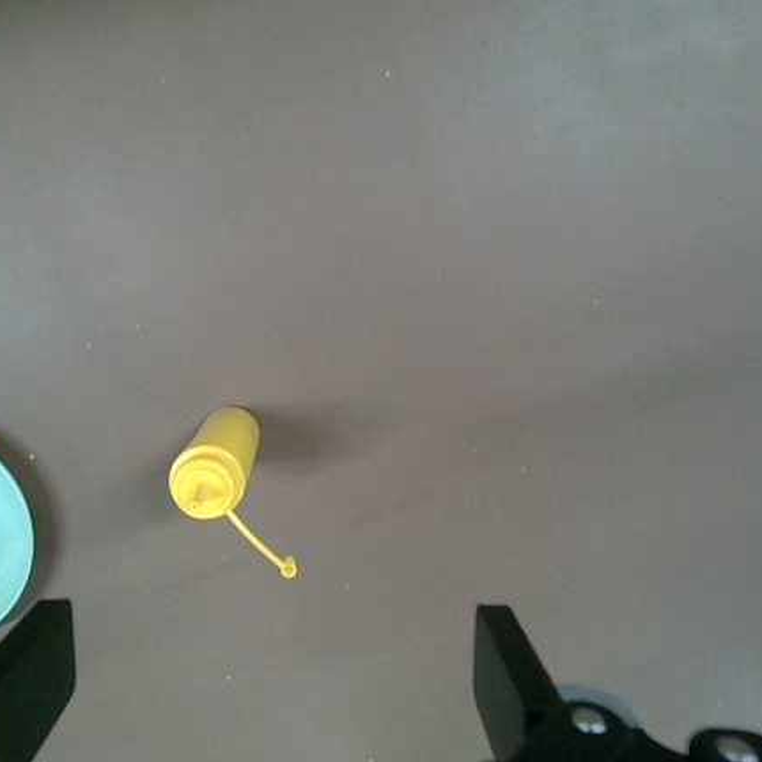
the yellow squeeze bottle along-axis offset from the fingertips: 25.5 cm
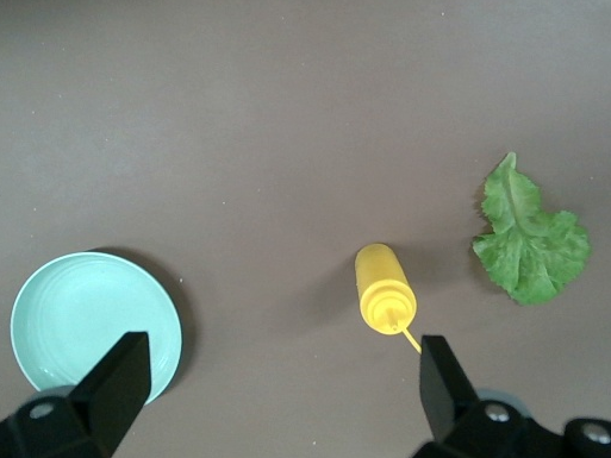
the green lettuce leaf along-axis offset from the fingertips: 33.8 cm
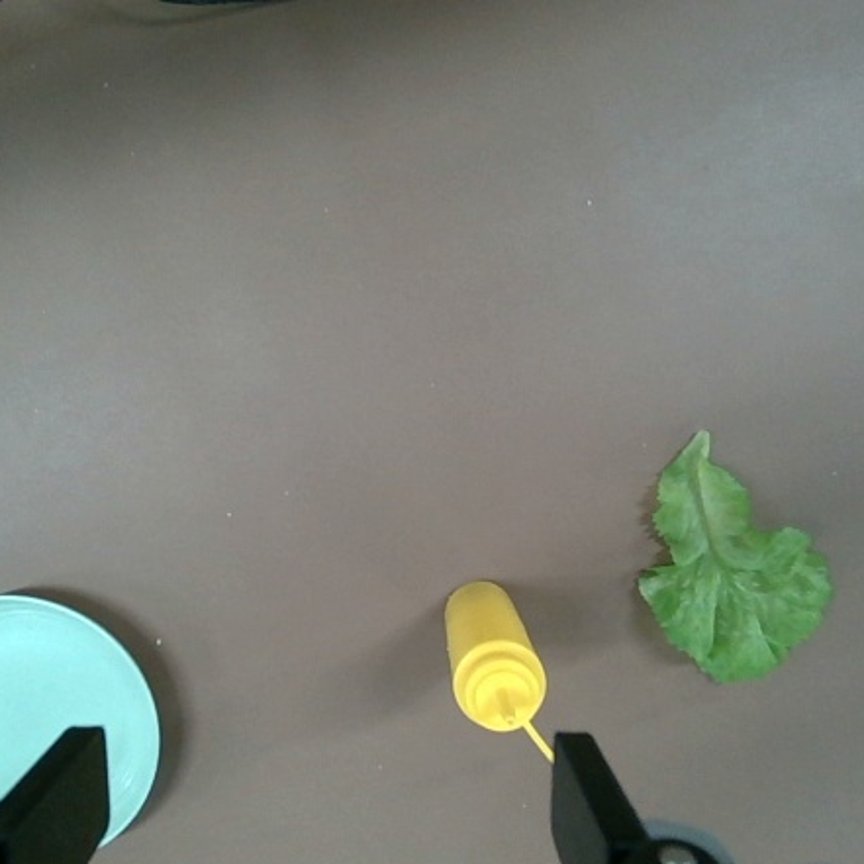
the yellow squeeze bottle along-axis offset from the fingertips: 21.0 cm
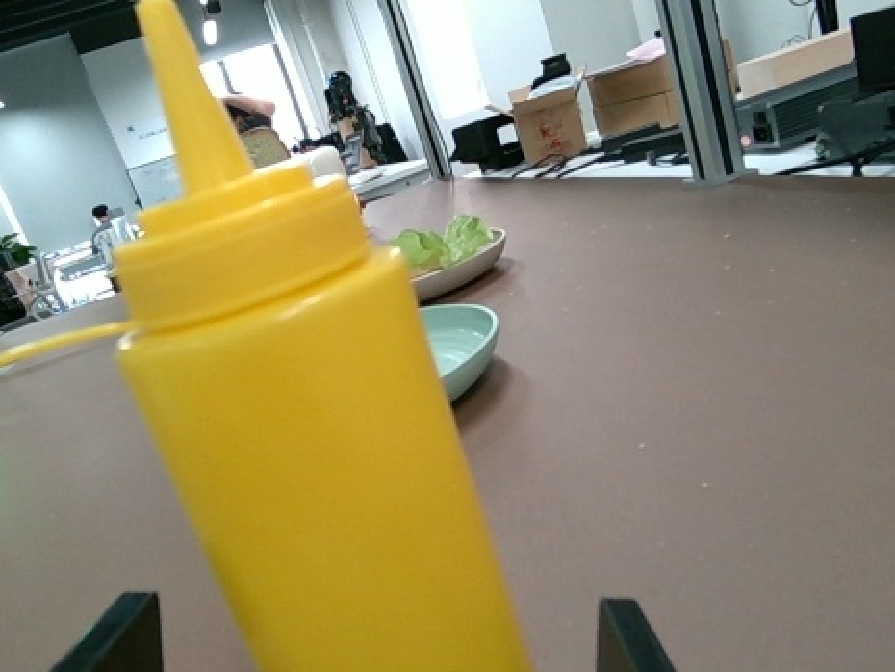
the mint-green plate @ x=462, y=330 along-axis offset from the fingertips: 34.4 cm
